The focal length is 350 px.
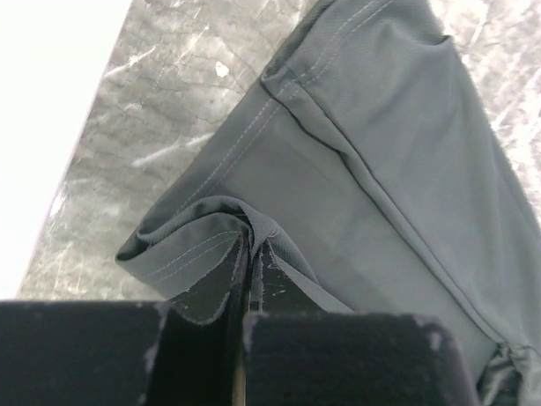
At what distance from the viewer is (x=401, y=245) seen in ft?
0.86

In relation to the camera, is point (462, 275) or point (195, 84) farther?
point (462, 275)

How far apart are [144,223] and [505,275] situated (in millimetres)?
332

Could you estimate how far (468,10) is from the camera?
225mm

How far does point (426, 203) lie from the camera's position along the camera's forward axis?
253mm

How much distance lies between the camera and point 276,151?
0.20 meters

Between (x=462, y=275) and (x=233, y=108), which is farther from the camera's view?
(x=462, y=275)

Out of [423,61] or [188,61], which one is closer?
[188,61]

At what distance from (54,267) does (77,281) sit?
0.55 inches

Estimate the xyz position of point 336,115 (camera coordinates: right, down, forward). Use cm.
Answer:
(3.7, -4.9, 19.6)

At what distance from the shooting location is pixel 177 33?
165mm

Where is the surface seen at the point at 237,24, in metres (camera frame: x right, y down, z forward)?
(-0.017, -0.091, 0.174)

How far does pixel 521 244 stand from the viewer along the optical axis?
322mm

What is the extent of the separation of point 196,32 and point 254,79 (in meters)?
0.04

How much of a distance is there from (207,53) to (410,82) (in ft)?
0.41

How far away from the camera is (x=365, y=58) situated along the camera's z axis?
193 millimetres

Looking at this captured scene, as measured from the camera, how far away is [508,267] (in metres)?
0.33

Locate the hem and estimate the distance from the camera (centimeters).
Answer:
[199, 242], 17.8 centimeters
